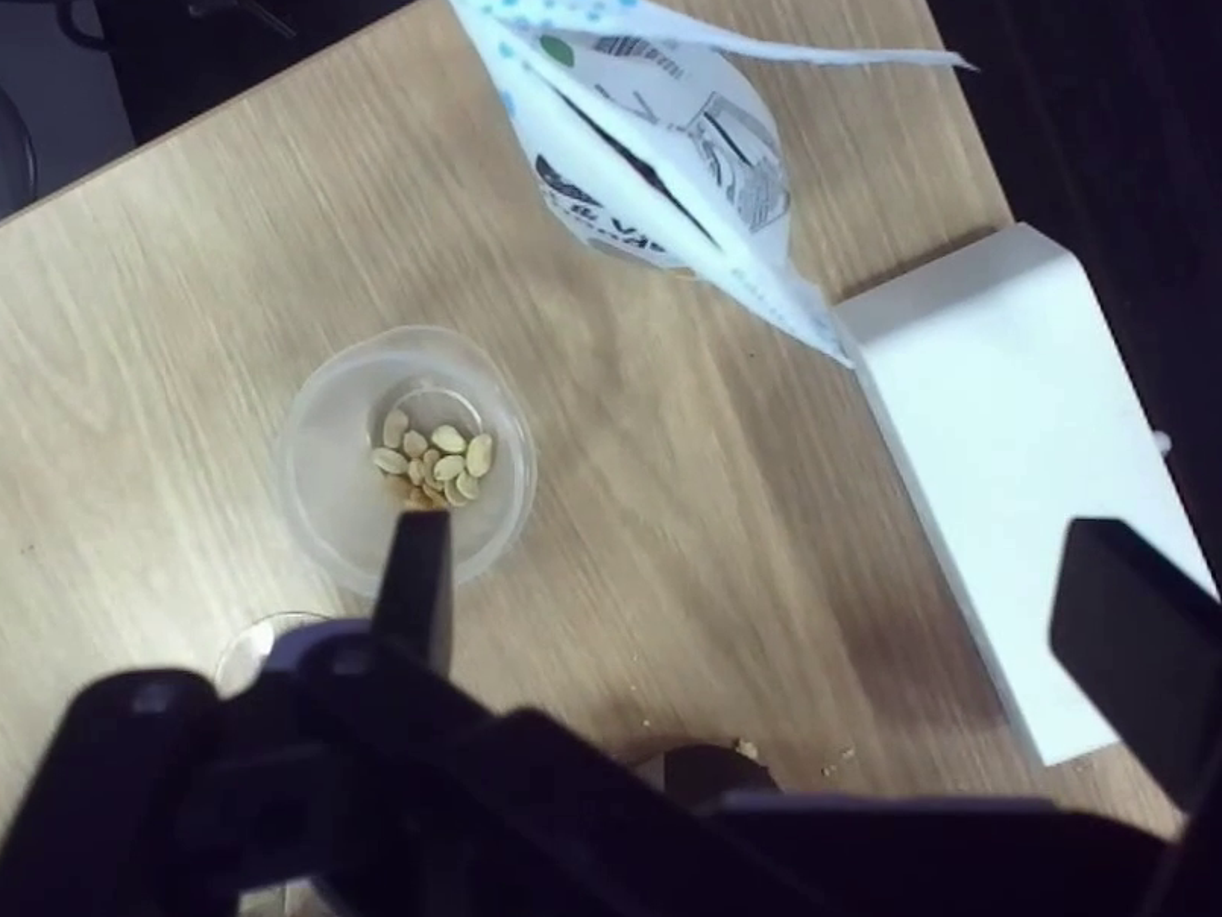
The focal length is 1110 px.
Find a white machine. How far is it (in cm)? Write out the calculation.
Position in the image: (1017, 475)
Endpoints: (931, 543), (1165, 438)
Size in the image = √((1165 - 931)² + (543 - 438)²) = 256 px
True size ≈ 8.4 cm
Depth = focal length · true size / size in the image = 1110 · 8.4 / 256 = 36.4 cm
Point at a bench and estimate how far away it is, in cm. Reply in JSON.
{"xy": [40, 386], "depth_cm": 46.6}
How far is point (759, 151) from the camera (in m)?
0.362
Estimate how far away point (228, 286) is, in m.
0.450
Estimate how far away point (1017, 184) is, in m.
1.140
